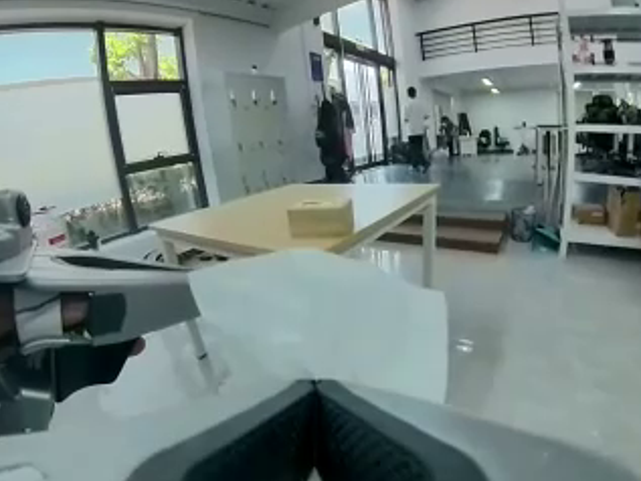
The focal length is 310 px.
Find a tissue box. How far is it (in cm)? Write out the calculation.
Position in the image: (308, 217)
Opposite edges: (288, 217), (352, 217)
Span in the image = 352 − 288 = 64 px
Real span ≈ 17.4 cm
Distance from the camera = focal length × real span / span in the image = 310 × 17.4 / 64 = 84.3 cm
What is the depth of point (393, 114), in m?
5.696
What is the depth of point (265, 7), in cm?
333.5
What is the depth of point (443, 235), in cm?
259.6
